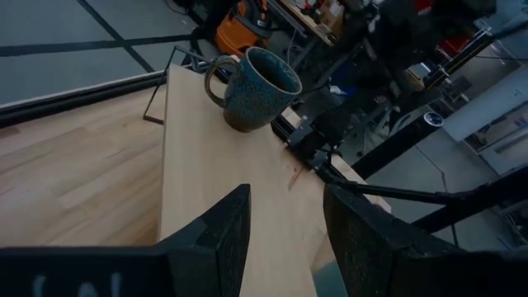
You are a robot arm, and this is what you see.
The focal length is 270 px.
To fit around the dark mug, the fingers should spread 12.2 cm.
The handle has a depth from the camera of 36.1 cm.
The handle seen at <224, 60> lies at a distance from the dark mug seen at <265, 86> of about 6.5 cm.
